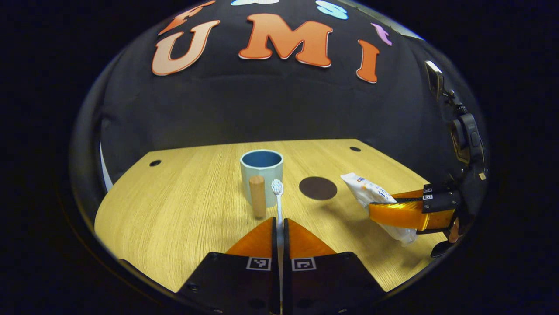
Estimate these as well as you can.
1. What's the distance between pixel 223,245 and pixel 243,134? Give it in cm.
about 49 cm
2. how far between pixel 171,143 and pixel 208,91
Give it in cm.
about 31 cm
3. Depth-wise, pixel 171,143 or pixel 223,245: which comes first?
pixel 223,245
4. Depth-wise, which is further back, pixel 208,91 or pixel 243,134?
pixel 243,134
